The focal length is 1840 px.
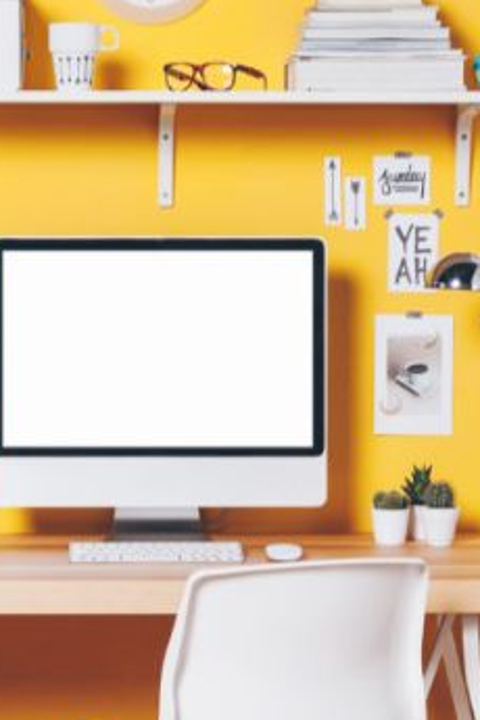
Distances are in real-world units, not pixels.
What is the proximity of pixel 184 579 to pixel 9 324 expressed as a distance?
1.99ft

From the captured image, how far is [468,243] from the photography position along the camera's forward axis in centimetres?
347

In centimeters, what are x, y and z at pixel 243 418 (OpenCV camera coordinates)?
(1, 10, 324)

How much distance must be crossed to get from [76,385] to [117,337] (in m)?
0.11

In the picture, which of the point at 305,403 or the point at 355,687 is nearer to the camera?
the point at 355,687

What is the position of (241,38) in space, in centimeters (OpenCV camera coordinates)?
(0, -60, 342)

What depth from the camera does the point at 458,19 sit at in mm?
3448

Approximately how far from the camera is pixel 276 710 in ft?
8.74

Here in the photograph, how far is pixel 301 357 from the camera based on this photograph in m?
3.25

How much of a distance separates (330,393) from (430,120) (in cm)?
55

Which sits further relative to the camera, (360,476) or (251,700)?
(360,476)

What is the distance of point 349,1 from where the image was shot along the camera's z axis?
3219 millimetres

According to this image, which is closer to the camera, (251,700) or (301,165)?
(251,700)

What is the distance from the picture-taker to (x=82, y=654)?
3449 mm

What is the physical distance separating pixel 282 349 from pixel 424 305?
361mm

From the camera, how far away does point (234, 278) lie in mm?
3237

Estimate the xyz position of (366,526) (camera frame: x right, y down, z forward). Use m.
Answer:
(0.24, 0.31, 3.49)

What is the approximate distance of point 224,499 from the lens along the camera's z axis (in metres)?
3.24

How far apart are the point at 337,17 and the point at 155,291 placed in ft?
1.88

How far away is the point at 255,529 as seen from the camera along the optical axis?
136 inches

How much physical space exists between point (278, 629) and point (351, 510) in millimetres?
866
